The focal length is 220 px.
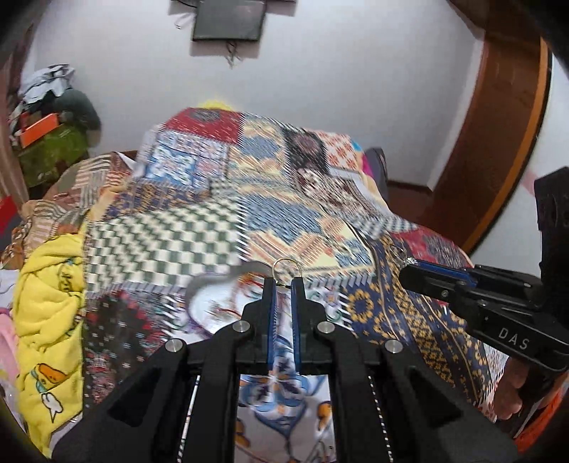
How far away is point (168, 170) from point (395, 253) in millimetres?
491

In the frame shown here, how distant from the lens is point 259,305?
0.095 meters

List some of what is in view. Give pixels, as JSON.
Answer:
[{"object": "thin gold ring", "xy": [287, 267]}]

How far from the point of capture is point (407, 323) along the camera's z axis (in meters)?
0.239

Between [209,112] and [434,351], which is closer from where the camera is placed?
[434,351]

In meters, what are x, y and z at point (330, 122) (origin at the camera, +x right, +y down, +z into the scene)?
(0.318, -0.754, 1.386)

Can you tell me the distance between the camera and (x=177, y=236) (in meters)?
0.252

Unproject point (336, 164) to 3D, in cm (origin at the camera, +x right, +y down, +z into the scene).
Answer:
(16.9, -21.7, 68.9)

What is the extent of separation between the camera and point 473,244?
903 millimetres

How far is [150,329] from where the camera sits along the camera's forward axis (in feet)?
0.584

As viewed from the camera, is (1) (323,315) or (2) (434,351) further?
(2) (434,351)

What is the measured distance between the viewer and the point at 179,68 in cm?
93.5

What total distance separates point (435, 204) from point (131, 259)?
7.644 ft

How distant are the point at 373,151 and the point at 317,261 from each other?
1496mm

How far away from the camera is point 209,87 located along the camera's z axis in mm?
1080

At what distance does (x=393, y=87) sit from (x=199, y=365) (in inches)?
70.18

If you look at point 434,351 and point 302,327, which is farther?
point 434,351

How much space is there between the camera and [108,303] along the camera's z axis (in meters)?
0.182
